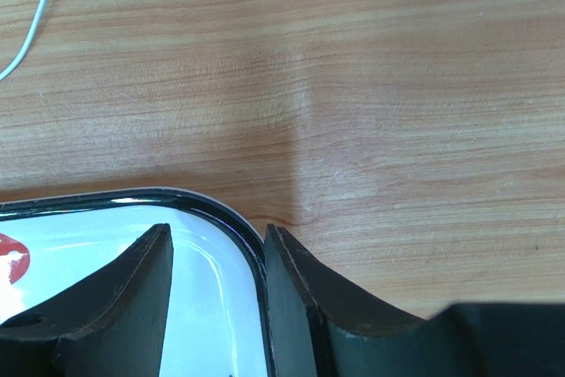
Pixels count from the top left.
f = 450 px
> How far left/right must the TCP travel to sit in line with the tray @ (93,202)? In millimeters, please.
left by 44
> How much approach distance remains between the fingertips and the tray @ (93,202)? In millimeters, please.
16
